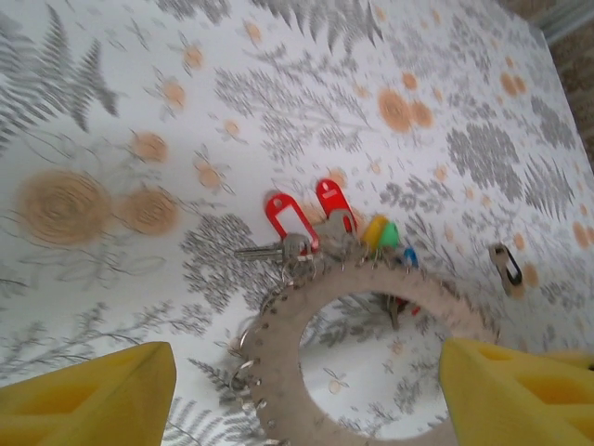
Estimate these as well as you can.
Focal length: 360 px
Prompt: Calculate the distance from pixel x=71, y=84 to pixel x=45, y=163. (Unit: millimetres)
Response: Looks like 50 millimetres.

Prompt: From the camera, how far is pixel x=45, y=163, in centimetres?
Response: Around 18.2 centimetres.

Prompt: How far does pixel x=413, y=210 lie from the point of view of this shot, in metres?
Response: Depth: 0.327 metres.

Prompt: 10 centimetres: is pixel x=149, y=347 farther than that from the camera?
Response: No

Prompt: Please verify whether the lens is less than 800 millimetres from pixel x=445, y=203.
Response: Yes

